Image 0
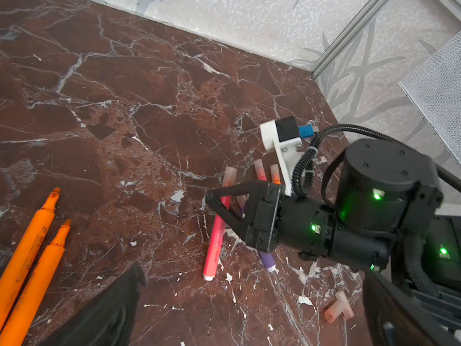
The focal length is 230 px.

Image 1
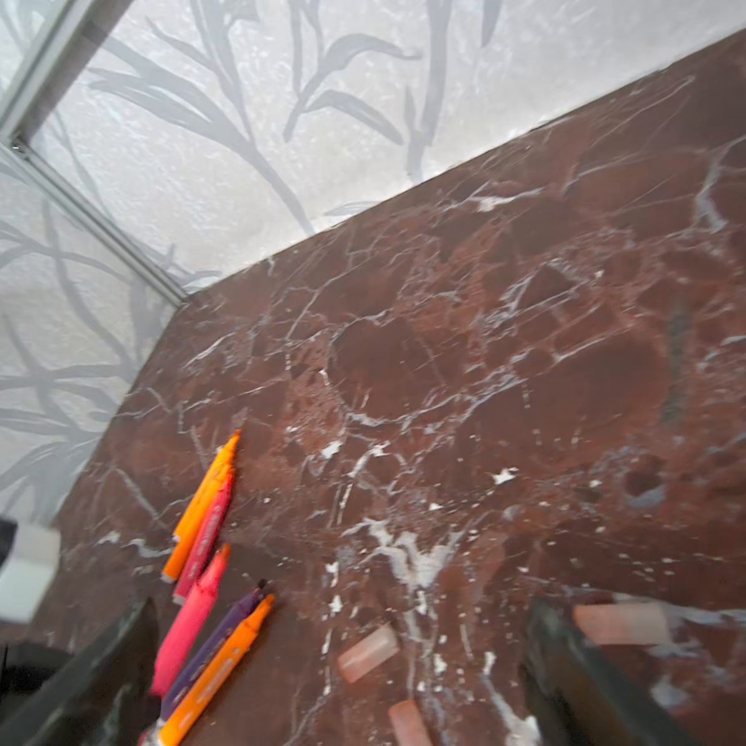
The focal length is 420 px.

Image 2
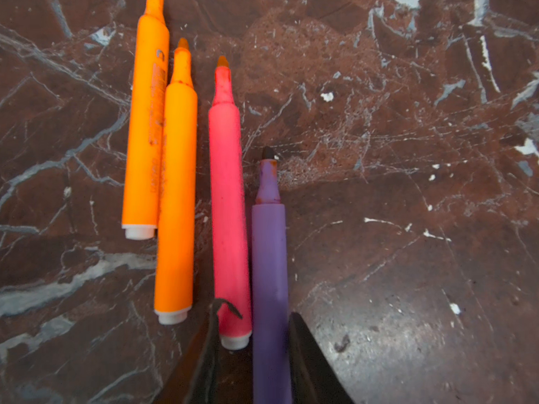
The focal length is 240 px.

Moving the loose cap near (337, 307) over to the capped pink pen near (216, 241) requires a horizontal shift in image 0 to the left.
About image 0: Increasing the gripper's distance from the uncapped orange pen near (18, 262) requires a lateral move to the right.
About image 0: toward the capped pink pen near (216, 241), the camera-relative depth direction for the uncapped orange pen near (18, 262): farther
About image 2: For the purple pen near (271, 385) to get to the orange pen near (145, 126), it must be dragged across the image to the left.
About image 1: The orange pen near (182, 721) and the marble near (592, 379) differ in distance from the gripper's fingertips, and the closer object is the marble.
